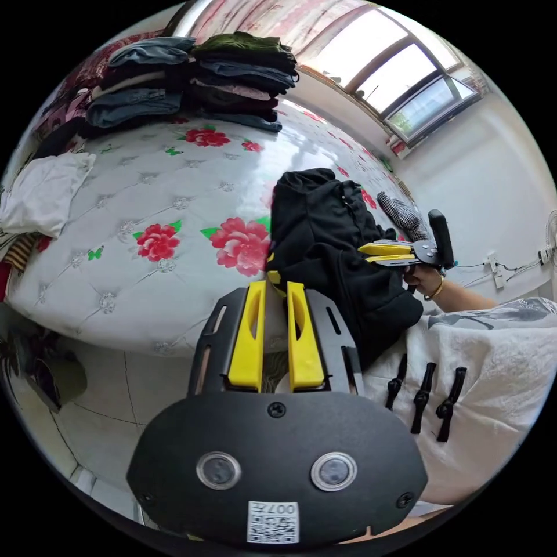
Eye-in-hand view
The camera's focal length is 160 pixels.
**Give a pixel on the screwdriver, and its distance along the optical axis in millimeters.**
No screwdriver in view

